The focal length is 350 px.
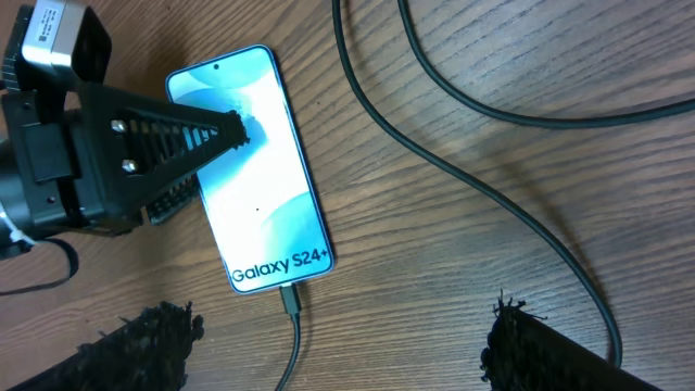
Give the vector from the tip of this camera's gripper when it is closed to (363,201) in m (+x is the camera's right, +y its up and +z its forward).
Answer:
(0.013, 0.030, 0.137)

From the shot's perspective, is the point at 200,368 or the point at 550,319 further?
the point at 200,368

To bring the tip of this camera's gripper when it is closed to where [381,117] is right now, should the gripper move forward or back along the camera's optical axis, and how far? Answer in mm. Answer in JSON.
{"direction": "forward", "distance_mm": 98}

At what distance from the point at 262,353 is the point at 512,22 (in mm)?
300

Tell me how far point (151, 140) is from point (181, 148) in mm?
15

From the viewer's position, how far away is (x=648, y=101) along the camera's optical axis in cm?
16.1

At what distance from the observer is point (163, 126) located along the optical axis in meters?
0.192

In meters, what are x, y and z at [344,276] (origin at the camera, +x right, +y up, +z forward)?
(0.000, -0.058, 0.250)

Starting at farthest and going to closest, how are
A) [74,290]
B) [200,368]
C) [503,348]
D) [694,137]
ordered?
[74,290] > [200,368] > [694,137] > [503,348]

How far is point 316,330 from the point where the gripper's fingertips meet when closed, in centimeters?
19.2

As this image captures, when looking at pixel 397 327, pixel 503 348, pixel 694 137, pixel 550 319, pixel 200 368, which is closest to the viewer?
pixel 503 348

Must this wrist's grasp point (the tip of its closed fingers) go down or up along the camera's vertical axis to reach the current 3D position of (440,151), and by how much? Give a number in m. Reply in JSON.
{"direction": "up", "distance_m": 0.060}

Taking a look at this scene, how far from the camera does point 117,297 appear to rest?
0.373 meters

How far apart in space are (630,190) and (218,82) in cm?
24.7

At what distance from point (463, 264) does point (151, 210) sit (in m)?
0.205

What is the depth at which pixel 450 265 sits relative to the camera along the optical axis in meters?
0.217

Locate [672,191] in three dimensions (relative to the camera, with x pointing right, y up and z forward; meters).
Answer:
(0.155, 0.001, 0.165)

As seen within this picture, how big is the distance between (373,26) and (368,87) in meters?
0.034

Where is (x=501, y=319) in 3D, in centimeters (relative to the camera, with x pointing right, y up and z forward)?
(4.1, -3.3, 9.2)

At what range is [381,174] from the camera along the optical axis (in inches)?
8.75

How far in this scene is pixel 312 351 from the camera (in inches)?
10.95

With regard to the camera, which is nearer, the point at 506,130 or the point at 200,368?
the point at 506,130

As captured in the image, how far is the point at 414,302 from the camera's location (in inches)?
9.16

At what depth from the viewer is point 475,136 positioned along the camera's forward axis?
0.641 ft

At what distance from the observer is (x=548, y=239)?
176 millimetres

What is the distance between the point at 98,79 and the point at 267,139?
0.111m

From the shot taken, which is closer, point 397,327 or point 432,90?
point 432,90
